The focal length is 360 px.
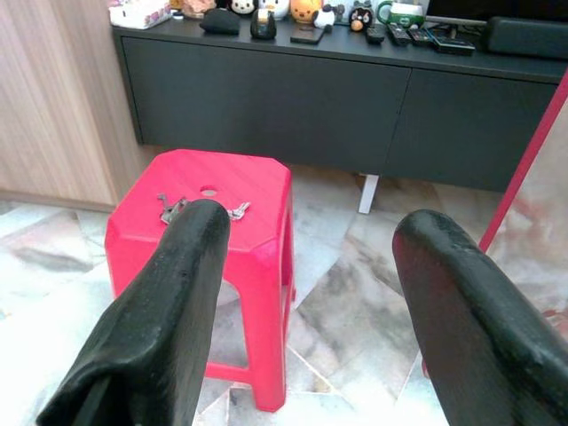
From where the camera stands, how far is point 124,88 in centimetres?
104.7

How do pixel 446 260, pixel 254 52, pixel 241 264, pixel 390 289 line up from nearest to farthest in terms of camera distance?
pixel 446 260 < pixel 241 264 < pixel 254 52 < pixel 390 289

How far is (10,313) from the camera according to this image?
2.989ft

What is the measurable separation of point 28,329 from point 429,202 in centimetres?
132.9

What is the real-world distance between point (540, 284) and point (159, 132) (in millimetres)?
1044

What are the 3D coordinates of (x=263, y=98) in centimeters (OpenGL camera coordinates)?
(-6.8, 31.2, -101.0)

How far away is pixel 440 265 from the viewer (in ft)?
0.253

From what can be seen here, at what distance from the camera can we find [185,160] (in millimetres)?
695

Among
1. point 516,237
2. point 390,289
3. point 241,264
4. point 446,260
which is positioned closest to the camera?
point 446,260

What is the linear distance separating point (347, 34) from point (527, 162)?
0.827 meters

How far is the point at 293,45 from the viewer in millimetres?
929

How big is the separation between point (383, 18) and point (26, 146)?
116.3 cm

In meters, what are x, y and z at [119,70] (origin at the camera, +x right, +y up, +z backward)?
(-0.472, 0.394, -1.012)

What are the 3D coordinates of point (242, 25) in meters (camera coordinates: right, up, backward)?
(-0.130, 0.541, -1.052)

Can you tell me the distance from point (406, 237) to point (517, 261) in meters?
0.425

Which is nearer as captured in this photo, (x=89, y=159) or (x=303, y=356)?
(x=303, y=356)

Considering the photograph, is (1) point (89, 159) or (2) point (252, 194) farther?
(1) point (89, 159)

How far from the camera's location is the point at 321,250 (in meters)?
1.163

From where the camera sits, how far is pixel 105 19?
92.6cm

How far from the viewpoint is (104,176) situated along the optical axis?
3.452 ft

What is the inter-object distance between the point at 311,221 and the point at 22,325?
87.0cm

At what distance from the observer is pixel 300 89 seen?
97.8cm

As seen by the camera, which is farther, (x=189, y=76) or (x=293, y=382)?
(x=189, y=76)
